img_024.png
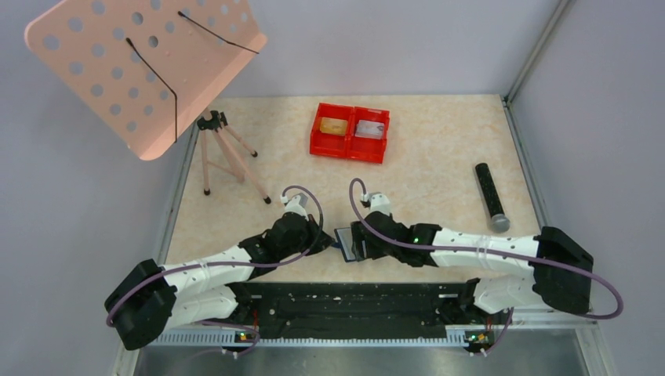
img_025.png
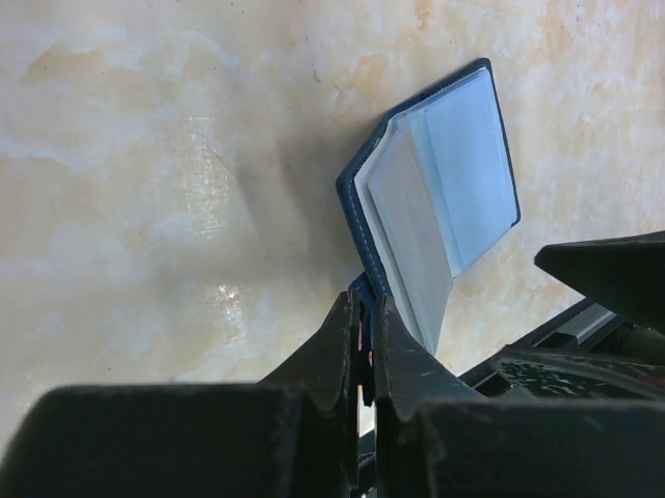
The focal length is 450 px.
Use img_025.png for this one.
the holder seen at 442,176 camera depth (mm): 223
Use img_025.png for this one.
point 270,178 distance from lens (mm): 177
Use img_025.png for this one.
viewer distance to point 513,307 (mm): 307
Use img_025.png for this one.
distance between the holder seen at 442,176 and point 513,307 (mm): 135
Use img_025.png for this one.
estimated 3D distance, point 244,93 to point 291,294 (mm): 82
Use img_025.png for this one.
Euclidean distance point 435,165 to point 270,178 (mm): 87
